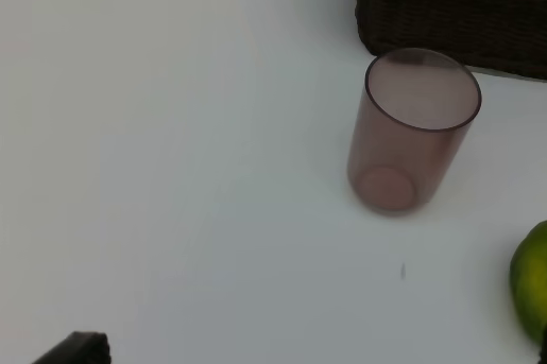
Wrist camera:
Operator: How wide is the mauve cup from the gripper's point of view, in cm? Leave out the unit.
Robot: 6.6
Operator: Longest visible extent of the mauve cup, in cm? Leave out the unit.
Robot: 10.8
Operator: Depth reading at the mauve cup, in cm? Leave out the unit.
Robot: 35.5
